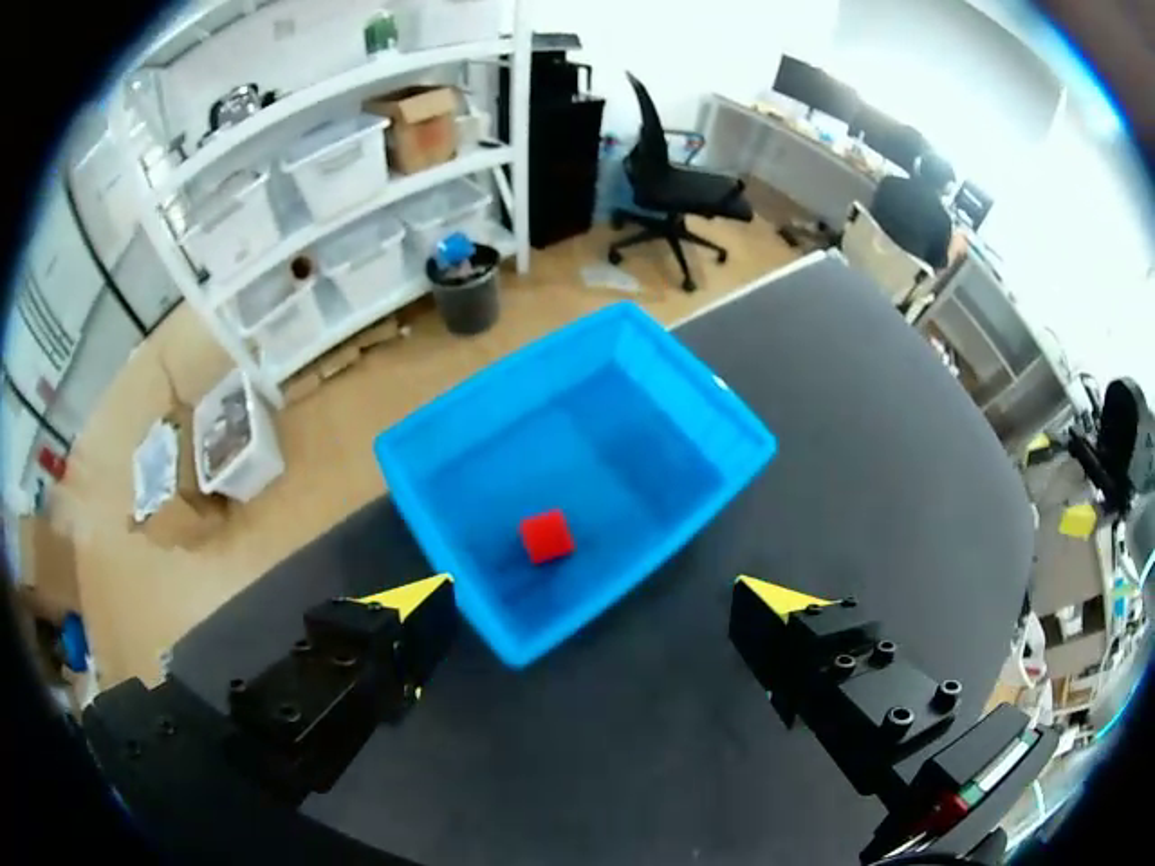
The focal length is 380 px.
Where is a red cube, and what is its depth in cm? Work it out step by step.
Location: (545, 534)
Edge pixels: (524, 544), (569, 529)
Apparent size = √((569 - 524)² + (544 - 529)²) = 47 px
Real size ≈ 3.1 cm
Distance from the camera = focal length × real size / apparent size = 380 × 3.1 / 47 = 25.1 cm
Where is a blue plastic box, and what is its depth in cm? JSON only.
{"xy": [708, 412], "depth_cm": 28.5}
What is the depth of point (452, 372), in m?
1.21
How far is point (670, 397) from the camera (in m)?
0.32
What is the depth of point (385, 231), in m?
1.01
